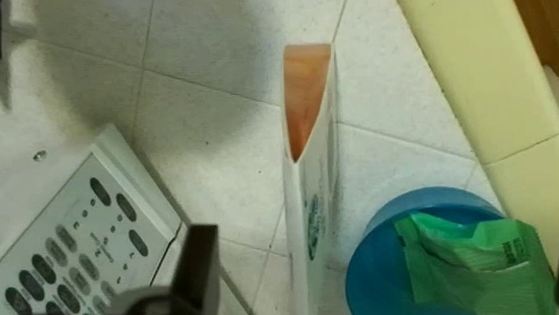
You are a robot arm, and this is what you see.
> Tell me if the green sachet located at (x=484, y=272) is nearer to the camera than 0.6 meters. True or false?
true
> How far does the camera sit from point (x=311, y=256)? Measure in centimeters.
Around 26.9 centimeters.
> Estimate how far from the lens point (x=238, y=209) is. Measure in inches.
17.0 inches.
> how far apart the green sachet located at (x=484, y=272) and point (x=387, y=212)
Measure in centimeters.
The distance is about 6.6 centimeters.
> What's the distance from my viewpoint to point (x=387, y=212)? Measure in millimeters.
It's about 385 millimeters away.
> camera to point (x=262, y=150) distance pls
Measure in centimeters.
Point (x=262, y=150) sits about 40.9 centimeters away.
